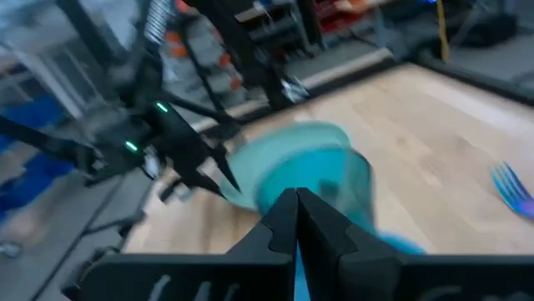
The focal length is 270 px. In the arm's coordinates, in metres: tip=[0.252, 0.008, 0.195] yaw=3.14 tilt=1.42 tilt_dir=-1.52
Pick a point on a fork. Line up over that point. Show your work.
Fork: at (514, 193)
Where the gripper would land: below the picture
Offset right in the picture ≈ 0.202 m
Offset up in the picture ≈ 0.149 m
Picture right, in the arm's axes = (cos(yaw), sin(yaw)) = (cos(3.14), sin(3.14)) = (-1.000, 0.002)
Picture up, in the arm's axes = (-sin(yaw), cos(yaw)) = (-0.002, -1.000)
Move = offset right × picture right + offset up × picture up = 0.202 × (-1.000, 0.002) + 0.149 × (-0.002, -1.000) = (-0.202, -0.149) m
Target = tip + move = (0.252, 0.008) + (-0.202, -0.149) = (0.050, -0.141) m
Length of the move = √((-0.202)² + (-0.149)²) = 0.251 m
Lined up before moving (within 0.02 m)? 0.251 ≥ 0.02, so no
